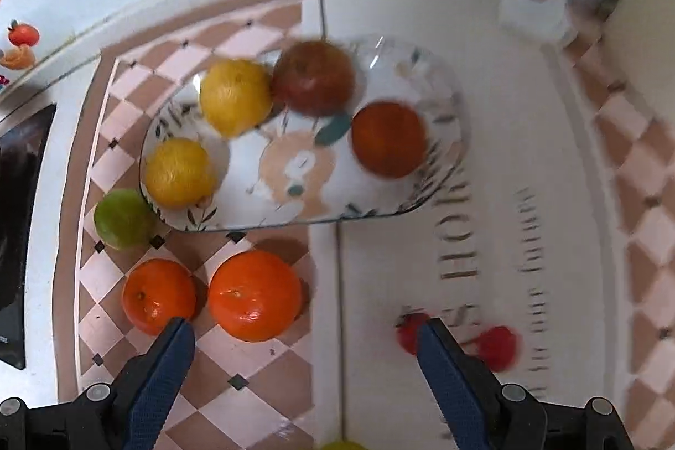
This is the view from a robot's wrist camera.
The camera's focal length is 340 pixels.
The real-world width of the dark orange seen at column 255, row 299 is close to 61 mm.
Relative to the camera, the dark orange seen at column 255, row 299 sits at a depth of 212 mm.
